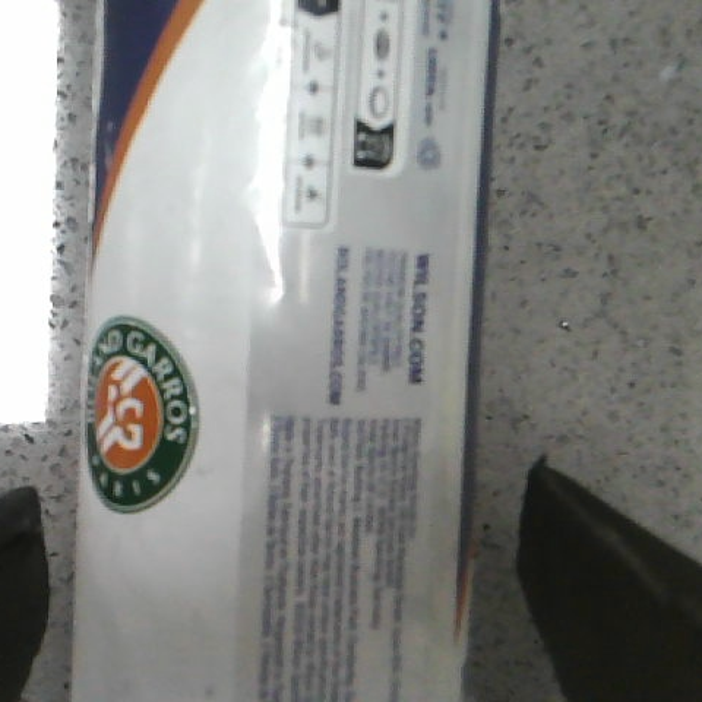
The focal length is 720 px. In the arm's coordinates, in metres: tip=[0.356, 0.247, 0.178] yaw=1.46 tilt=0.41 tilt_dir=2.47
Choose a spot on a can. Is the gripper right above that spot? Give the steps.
Can: at (275, 291)
Going straight down, the gripper lands at: (288, 531)
Error right in the picture ≈ -0.004 m
Error up in the picture ≈ 0.038 m
Picture right, in the arm's axes = (cos(yaw), sin(yaw)) = (cos(1.46), sin(1.46)) = (0.111, 0.994)
Picture up, in the arm's axes = (-sin(yaw), cos(yaw)) = (-0.994, 0.111)
Move = error right · picture right + error up · picture up = -0.004 · (0.111, 0.994) + 0.038 · (-0.994, 0.111) = (-0.038, 0.000) m
New position = tip + move = (0.356, 0.247) + (-0.038, 0.000) = (0.318, 0.247) m
Distance to move = √((-0.038)² + 0.000²) = 0.038 m
Lined up (within 0.02 m)? 0.038 ≥ 0.02, so no
